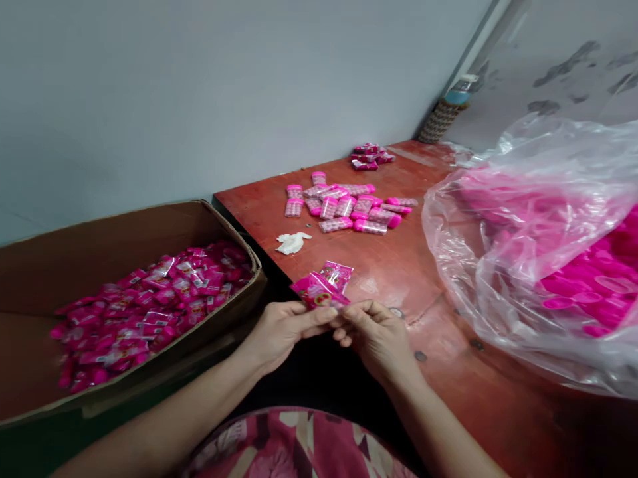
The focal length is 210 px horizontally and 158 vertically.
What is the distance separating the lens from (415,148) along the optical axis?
0.77 metres

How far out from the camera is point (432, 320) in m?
0.34

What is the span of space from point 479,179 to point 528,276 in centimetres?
31.8

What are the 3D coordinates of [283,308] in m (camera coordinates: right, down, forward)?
(-0.044, 0.112, 0.251)

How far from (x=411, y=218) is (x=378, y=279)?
23.1 cm

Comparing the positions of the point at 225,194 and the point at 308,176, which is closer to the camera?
the point at 225,194

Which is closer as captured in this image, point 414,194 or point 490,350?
point 490,350

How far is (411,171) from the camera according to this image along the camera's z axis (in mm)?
658

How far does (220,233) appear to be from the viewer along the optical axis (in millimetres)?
630

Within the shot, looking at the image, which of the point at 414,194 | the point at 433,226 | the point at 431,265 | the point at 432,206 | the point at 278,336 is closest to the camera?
the point at 278,336

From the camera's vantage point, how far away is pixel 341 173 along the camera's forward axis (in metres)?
0.62

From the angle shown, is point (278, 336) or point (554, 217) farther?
point (554, 217)

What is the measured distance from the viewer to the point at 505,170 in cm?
51.3

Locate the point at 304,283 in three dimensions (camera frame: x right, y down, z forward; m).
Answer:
(-0.019, 0.073, 0.253)

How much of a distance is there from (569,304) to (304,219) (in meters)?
0.47

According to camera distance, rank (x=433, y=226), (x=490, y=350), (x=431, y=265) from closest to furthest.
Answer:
(x=490, y=350) < (x=431, y=265) < (x=433, y=226)

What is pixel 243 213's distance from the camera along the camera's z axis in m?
0.47

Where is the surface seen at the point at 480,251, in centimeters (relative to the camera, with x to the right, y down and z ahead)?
(32.3, 3.2, 43.0)

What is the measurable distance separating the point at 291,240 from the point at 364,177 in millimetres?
374

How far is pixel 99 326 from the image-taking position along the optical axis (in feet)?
1.71

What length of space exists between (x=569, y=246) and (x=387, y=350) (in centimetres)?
36.7

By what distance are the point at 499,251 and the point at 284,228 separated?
416 millimetres

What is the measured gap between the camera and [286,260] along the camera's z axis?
15.41 inches
